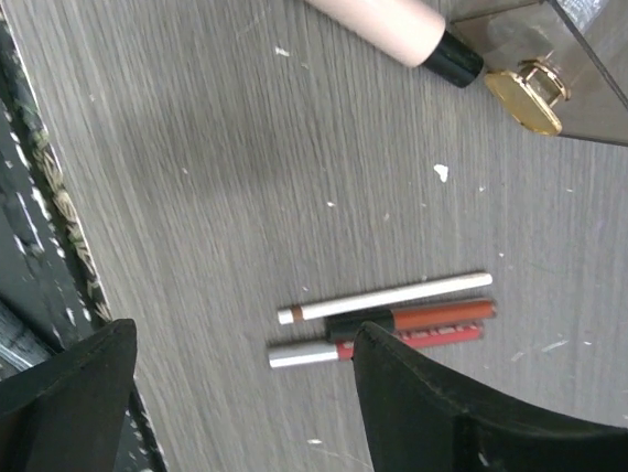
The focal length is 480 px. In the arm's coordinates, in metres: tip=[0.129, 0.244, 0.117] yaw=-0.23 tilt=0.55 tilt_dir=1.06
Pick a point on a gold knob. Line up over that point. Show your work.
Gold knob: pixel (530, 88)
Spot straight below the gripper: (209, 235)
Offset right in the image ≈ 0.126 m
Offset up in the image ≈ 0.072 m
Image right, in the arm's axes = (cos(yaw), sin(yaw)) = (cos(-0.23), sin(-0.23)) = (0.974, -0.228)
Image up, in the arm's axes = (-sin(yaw), cos(yaw)) = (0.228, 0.974)
Move = offset right * image right + offset up * image up = 0.126 * (0.974, -0.228) + 0.072 * (0.228, 0.974) = (0.139, 0.041) m
Target = tip + move = (0.129, 0.244) + (0.139, 0.041) = (0.268, 0.285) m
Length of the move = sqrt(0.139^2 + 0.041^2) = 0.145 m
Lined up before the move (within 0.02 m)? 0.145 >= 0.02, so no
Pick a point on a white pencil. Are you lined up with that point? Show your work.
White pencil: pixel (296, 313)
Spot straight below the gripper: (209, 235)
Offset right in the image ≈ 0.048 m
Offset up in the image ≈ -0.046 m
Image right, in the arm's axes = (cos(yaw), sin(yaw)) = (cos(-0.23), sin(-0.23)) = (0.974, -0.228)
Image up, in the arm's axes = (-sin(yaw), cos(yaw)) = (0.228, 0.974)
Move = offset right * image right + offset up * image up = 0.048 * (0.974, -0.228) + (-0.046) * (0.228, 0.974) = (0.036, -0.056) m
Target = tip + move = (0.129, 0.244) + (0.036, -0.056) = (0.165, 0.188) m
Length of the move = sqrt(0.036^2 + (-0.056)^2) = 0.067 m
Lined up (within 0.02 m)? 0.067 >= 0.02, so no
